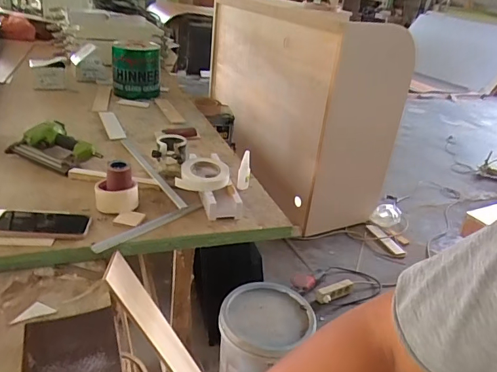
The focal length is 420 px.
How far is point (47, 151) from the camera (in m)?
1.078
